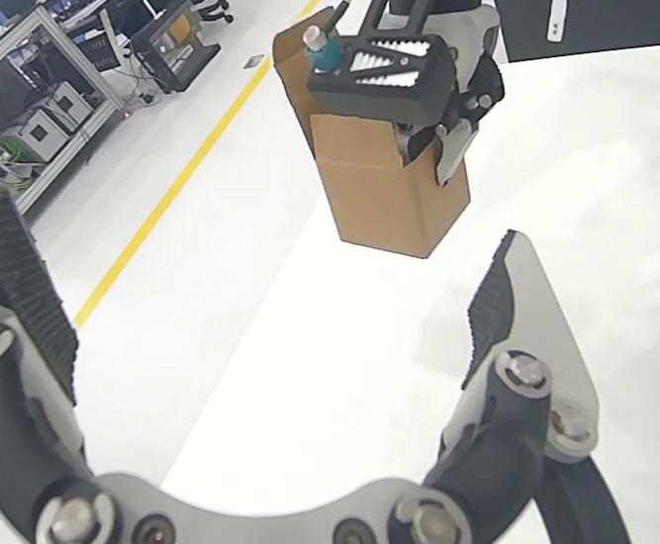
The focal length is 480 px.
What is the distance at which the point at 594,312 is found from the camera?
506 millimetres

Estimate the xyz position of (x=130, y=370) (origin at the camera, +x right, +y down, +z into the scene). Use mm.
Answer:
(-732, 369, 1704)

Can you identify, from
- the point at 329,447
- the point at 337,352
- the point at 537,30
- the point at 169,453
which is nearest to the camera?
the point at 329,447

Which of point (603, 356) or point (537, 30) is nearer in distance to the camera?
point (603, 356)

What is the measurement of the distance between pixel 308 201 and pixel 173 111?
5.025 ft

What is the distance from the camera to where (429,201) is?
14.52 inches

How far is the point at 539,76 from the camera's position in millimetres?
708

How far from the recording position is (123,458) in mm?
1510

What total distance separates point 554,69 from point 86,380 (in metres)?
1.81

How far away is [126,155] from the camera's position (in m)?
2.72

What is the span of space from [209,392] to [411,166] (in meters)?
1.34

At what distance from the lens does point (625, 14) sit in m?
0.64

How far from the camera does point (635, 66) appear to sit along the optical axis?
0.64m

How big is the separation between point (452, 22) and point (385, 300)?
1.232 feet

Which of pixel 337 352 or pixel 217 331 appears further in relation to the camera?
pixel 217 331

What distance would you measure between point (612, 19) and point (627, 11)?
0.063 feet

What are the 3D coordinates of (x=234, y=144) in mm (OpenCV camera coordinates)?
(-469, -628, 2265)

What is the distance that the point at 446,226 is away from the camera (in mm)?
399

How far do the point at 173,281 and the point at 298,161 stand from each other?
72.1cm

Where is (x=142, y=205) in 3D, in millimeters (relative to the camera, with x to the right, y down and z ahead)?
(-952, -334, 2301)

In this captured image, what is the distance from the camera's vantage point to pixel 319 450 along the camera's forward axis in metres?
0.54

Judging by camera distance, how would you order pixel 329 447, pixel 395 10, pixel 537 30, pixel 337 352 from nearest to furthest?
pixel 395 10
pixel 329 447
pixel 337 352
pixel 537 30

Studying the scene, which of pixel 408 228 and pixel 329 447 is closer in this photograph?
pixel 408 228
